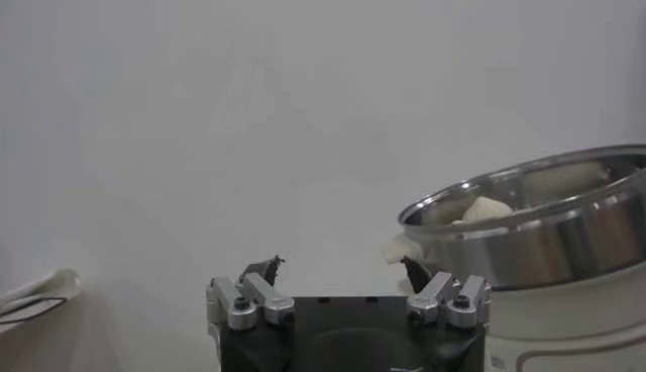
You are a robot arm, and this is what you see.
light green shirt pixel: Can't see any light green shirt.
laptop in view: No.
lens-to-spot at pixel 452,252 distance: 36 cm.
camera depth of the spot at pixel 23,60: 61 cm.
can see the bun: Yes.
